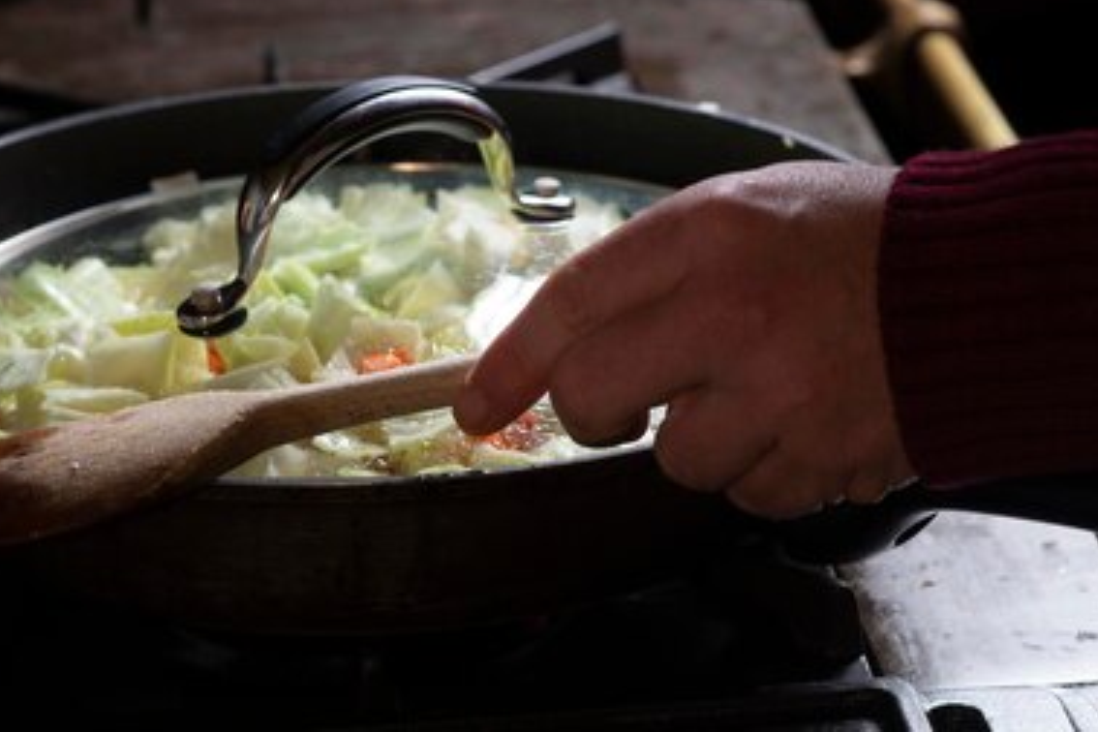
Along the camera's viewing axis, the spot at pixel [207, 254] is 1016 millimetres out.
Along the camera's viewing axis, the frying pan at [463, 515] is 799 millimetres out.
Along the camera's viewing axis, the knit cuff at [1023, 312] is 775 millimetres out.
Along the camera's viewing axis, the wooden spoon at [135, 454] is 797 millimetres out.
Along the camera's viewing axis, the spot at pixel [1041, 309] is 773 millimetres out.
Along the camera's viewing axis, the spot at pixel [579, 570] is 827 millimetres out.
